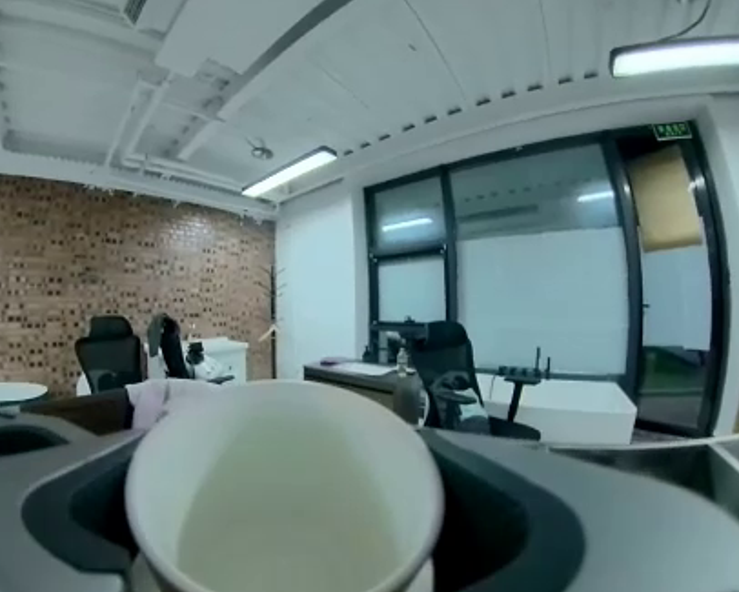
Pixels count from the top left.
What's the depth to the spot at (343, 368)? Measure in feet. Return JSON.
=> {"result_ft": 6.8}
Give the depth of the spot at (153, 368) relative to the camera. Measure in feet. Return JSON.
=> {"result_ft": 6.6}
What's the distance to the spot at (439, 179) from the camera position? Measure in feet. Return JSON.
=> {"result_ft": 10.0}
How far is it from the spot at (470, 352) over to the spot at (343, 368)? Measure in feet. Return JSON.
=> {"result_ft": 3.1}
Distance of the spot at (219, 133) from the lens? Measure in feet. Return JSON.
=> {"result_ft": 7.3}
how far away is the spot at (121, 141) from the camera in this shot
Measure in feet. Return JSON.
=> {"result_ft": 5.6}
